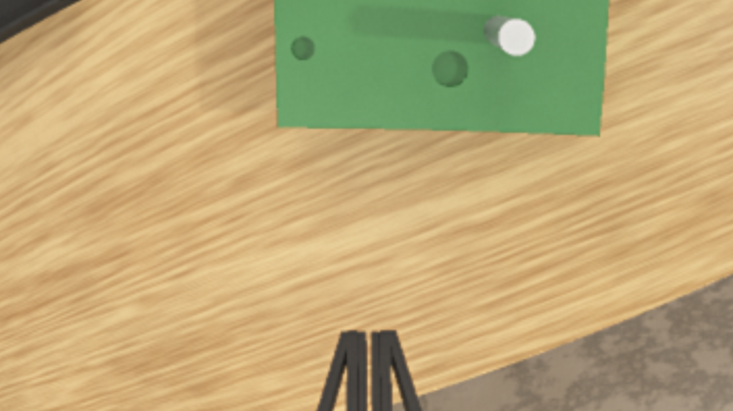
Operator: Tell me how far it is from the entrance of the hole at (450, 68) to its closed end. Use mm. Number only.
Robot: 4
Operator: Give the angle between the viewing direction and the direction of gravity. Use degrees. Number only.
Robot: 19
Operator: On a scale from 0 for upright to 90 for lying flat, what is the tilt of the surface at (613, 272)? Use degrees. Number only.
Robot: 90
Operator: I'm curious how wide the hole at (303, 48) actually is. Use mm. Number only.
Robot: 9
